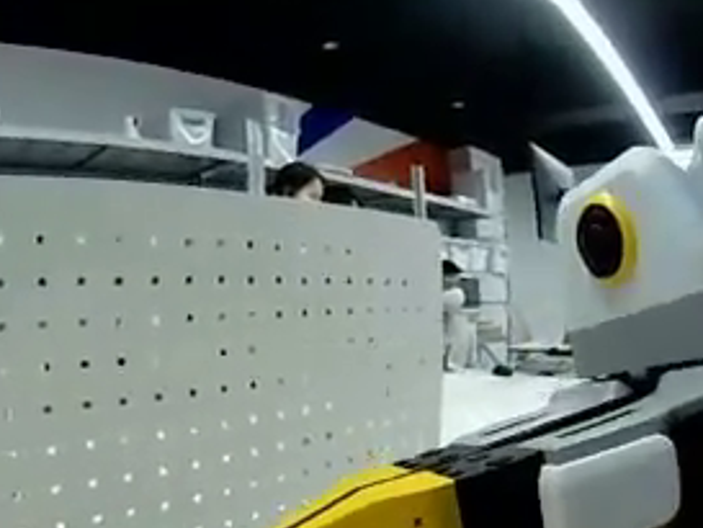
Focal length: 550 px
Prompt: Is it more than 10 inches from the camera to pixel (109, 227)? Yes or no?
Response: yes

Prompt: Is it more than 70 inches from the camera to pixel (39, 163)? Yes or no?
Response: yes

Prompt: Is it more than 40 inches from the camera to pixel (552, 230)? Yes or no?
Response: yes

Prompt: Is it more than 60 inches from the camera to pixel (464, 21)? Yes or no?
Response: yes

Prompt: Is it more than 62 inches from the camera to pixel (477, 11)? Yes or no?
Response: yes

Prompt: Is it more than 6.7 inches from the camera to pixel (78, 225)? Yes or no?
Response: yes

